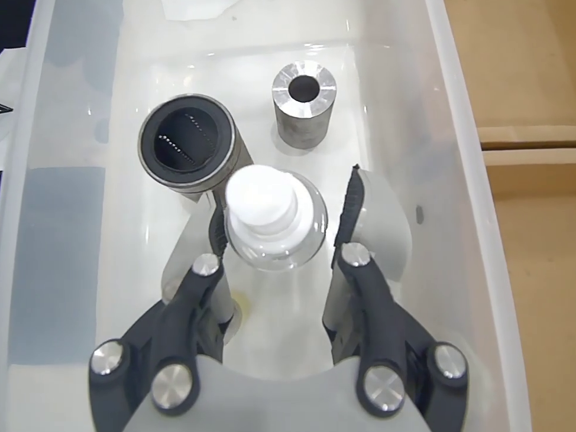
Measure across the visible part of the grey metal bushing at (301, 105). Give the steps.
Physical span: about 3.4 cm
Edges: (274, 105), (333, 105)
Span in pixels = 333 - 274 = 59 px
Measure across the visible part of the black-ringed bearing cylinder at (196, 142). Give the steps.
Physical span: about 5.0 cm
Edges: (143, 167), (235, 124)
Span in pixels = sqrt((235 - 143)^2 + (167 - 124)^2) = 102 px
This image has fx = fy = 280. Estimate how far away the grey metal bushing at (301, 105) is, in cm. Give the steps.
Distance = focal length * physical span / span in pixels = 280 * 3.4 / 59 = 16.1 cm
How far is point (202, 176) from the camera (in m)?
0.14
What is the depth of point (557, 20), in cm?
21.9
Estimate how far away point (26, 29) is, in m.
0.38
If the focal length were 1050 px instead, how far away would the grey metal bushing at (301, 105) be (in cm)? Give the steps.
Distance = focal length * physical span / span in pixels = 1050 * 3.4 / 59 = 60.5 cm
